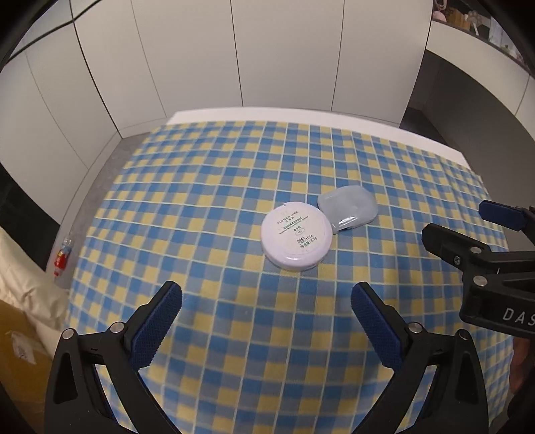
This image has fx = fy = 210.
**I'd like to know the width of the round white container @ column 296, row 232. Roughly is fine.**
Maybe 5 cm.

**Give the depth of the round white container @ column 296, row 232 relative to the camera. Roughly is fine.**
Close to 15 cm.

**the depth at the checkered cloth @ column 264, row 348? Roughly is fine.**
13 cm from the camera.

